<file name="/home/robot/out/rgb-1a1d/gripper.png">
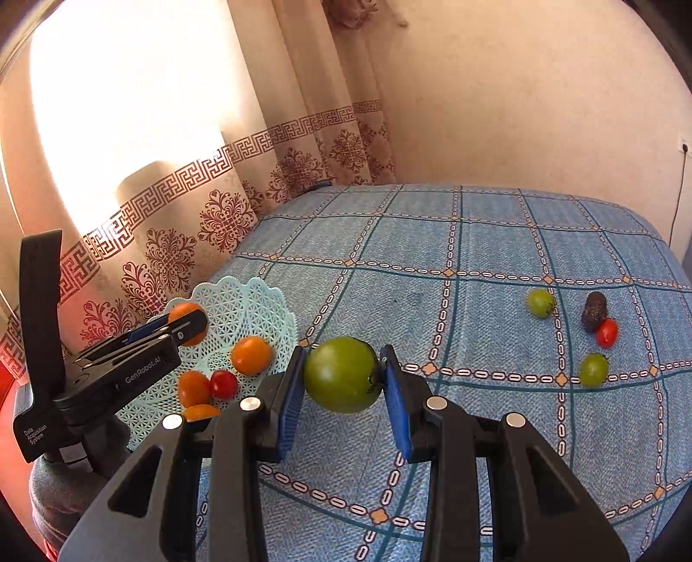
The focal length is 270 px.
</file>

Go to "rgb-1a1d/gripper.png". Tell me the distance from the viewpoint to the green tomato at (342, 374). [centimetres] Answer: 9.7 centimeters
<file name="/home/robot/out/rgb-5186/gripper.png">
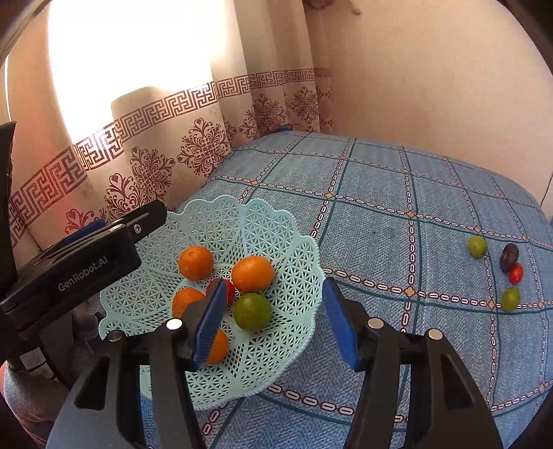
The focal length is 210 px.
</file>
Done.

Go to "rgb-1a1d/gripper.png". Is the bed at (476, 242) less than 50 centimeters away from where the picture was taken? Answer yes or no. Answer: yes
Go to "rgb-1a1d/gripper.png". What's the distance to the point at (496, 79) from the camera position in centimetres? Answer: 65.7 centimeters
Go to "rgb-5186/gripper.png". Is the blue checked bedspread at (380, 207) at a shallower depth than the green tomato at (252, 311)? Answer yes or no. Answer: no
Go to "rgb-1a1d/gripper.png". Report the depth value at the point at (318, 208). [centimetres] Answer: 51.3 centimeters
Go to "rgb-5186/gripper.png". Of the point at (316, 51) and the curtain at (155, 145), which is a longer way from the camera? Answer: the point at (316, 51)
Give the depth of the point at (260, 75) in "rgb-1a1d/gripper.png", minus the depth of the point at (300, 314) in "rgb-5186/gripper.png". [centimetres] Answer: 29.1 centimeters
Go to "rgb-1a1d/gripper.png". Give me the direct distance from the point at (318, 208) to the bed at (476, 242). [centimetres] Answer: 31.1 centimeters
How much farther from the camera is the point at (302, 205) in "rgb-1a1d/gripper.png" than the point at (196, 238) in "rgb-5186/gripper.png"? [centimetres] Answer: 28.6 centimeters
